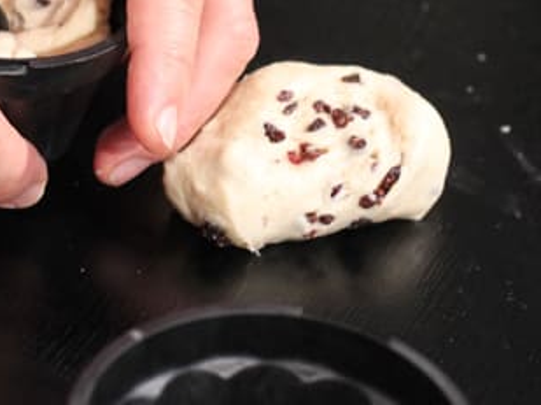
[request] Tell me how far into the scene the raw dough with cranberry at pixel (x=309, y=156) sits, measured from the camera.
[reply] 0.509 metres.
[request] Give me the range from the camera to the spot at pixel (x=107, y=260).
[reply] 0.508 metres.
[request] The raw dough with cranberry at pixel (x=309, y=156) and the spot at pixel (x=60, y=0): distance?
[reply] 0.081 metres.
